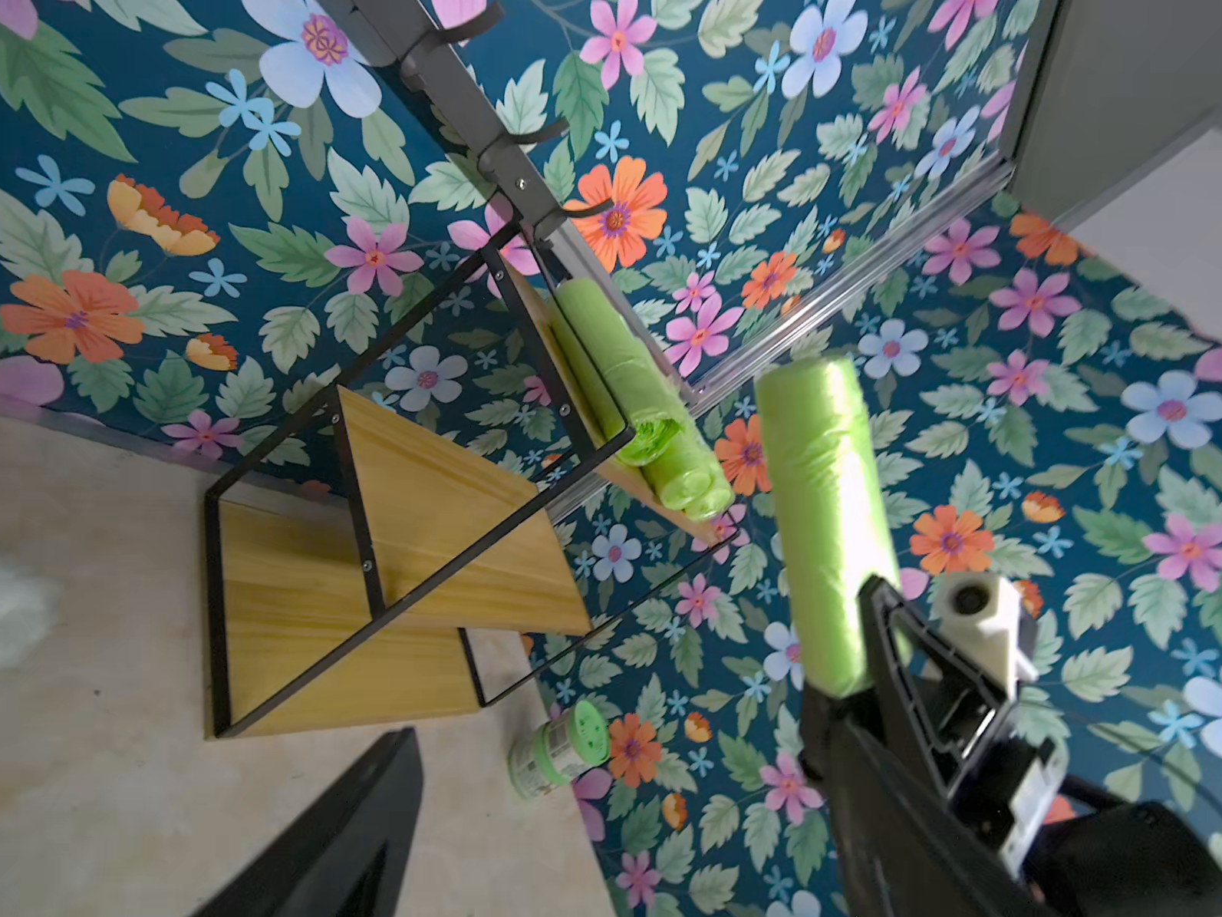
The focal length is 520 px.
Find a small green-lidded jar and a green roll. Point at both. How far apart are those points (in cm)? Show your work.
Small green-lidded jar: pixel (568, 746), depth ≈ 58.6 cm
Green roll: pixel (814, 436), depth ≈ 21.3 cm
Difference across the image ≈ 34.4 cm
Depth difference = 58.6 - 21.3 = 37.3 cm
Straight-line distance = √(difference across the image² + depth difference²) = √(34.4² + 37.3²) = 50.7 cm
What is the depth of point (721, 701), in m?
0.727
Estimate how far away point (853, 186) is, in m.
0.647
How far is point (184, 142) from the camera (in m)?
0.347
